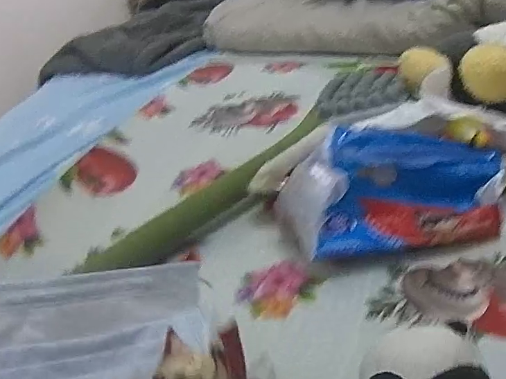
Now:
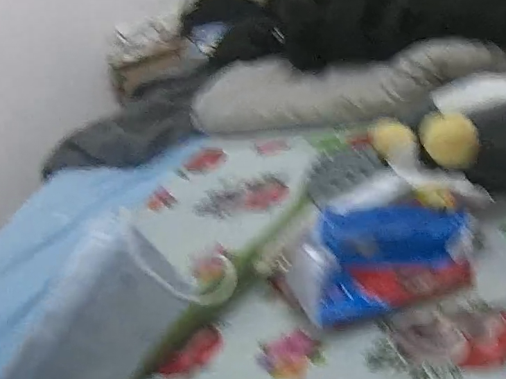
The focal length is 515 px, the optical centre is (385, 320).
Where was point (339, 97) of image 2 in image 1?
[367, 25]
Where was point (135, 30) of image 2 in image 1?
out of view
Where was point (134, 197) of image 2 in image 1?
[127, 103]
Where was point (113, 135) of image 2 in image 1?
[115, 41]
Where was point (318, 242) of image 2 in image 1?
[327, 163]
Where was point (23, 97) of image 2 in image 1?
[33, 3]
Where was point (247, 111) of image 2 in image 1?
[264, 28]
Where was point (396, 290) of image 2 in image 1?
[410, 229]
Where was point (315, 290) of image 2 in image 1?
[315, 217]
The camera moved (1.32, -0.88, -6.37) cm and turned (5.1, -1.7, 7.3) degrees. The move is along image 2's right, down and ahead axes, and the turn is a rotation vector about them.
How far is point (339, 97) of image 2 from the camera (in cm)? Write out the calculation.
Same point in image 1: (367, 25)
Lens distortion: too large to triangulate
Depth ≈ 71.7 cm
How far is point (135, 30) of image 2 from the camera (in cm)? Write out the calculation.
Same point in image 1: out of view, so can't triangulate
Depth ≈ 156.7 cm
